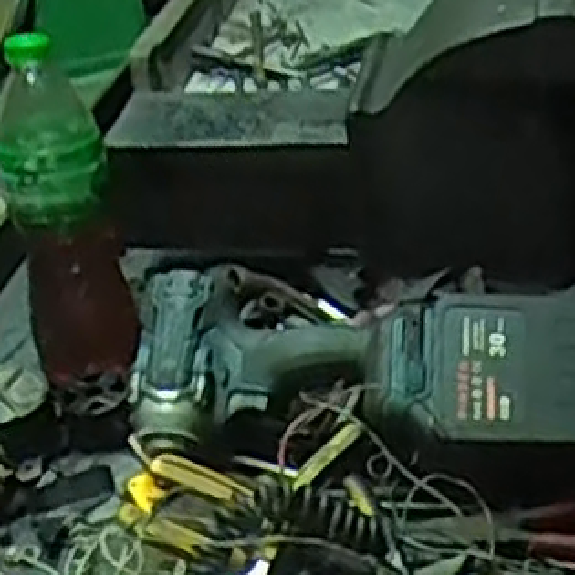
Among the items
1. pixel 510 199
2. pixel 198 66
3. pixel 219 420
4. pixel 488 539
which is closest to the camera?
pixel 488 539

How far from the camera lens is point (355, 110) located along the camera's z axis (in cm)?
86.3

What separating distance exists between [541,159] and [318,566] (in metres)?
0.372

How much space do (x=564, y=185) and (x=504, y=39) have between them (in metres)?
0.153

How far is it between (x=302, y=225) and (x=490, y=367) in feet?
0.849

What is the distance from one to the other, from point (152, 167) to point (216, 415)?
25.1 centimetres

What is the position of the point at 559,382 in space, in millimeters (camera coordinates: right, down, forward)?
(174, 61, 711)

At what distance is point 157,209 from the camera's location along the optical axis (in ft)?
3.099

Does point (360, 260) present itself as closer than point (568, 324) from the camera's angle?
No

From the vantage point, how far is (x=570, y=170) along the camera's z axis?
85.8cm

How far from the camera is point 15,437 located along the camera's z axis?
0.869 m

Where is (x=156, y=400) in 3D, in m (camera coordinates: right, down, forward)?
(-0.087, 0.075, 0.759)

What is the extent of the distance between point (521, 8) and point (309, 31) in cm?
70.5

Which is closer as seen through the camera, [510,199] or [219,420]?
[219,420]

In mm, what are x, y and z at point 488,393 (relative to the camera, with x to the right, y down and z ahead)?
(129, 68, 717)

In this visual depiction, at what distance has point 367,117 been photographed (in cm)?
85.8

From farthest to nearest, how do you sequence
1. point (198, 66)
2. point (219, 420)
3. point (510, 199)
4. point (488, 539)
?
point (198, 66), point (510, 199), point (219, 420), point (488, 539)

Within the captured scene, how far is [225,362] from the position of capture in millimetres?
776

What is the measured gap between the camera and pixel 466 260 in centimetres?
92.9

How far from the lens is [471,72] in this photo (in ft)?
2.587

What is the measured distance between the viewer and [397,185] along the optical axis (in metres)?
0.891

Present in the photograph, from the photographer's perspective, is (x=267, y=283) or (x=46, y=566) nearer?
(x=46, y=566)

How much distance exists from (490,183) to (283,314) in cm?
20.4
